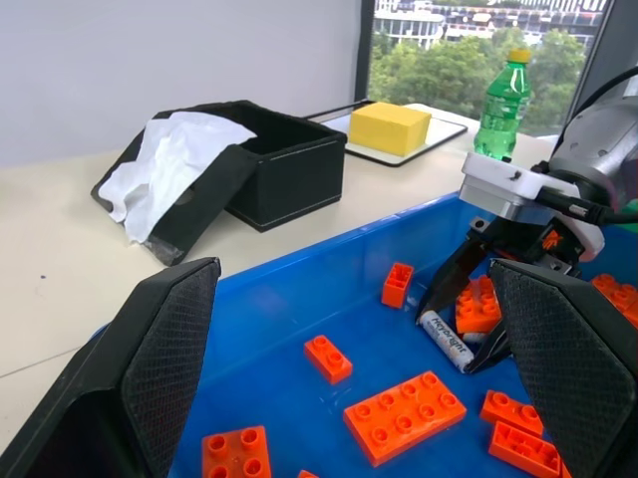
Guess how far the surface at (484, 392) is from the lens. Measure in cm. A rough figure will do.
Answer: Maybe 23 centimetres.
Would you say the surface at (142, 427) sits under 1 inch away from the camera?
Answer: No
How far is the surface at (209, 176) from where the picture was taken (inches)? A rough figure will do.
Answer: 14 inches from the camera.
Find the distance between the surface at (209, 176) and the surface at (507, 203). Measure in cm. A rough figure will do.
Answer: It comes to 26 centimetres.
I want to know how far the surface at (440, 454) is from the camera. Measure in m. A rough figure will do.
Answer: The camera is 0.20 metres from the surface at (440, 454).
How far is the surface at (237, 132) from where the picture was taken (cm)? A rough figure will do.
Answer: It's about 40 centimetres away.
